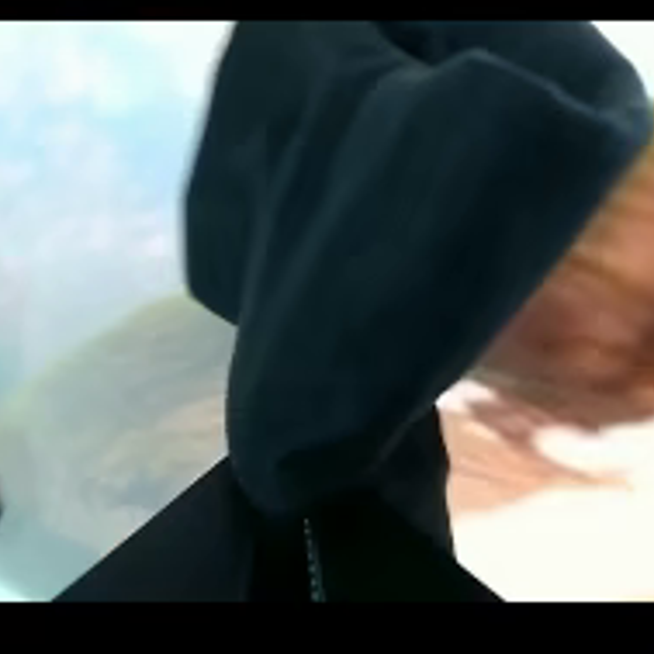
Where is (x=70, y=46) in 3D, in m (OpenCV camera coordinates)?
(-0.197, -0.215, 0.606)

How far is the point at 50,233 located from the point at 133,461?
0.208 m

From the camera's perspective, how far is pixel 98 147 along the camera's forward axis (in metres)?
0.597

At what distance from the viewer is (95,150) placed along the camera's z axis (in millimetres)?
600

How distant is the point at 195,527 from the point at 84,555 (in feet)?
2.065

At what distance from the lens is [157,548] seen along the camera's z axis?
133 mm

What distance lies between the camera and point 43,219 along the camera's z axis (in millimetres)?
671

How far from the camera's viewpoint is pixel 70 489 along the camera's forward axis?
71.3 cm

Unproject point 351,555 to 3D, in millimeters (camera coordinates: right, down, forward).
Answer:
(4, 39, 135)

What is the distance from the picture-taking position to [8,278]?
0.731 metres

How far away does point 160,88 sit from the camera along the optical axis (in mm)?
537

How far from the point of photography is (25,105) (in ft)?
2.171

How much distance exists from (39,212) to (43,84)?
0.106m

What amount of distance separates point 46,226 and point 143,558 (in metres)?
0.591

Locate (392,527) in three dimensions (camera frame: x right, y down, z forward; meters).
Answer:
(0.012, 0.037, 0.145)

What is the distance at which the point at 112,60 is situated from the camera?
1.873 ft

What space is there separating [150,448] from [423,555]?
0.509m

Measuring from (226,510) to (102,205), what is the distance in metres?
0.498
